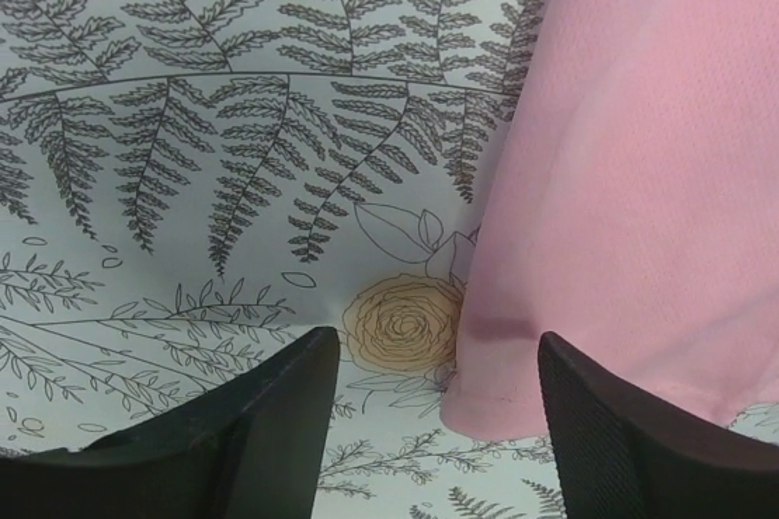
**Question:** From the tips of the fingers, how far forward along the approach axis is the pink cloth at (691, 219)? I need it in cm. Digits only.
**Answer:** 2.7

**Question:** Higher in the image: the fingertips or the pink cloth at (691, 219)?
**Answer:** The pink cloth at (691, 219)

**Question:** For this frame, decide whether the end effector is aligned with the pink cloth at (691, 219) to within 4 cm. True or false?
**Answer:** False

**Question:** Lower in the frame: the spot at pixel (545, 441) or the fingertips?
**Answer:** The spot at pixel (545, 441)

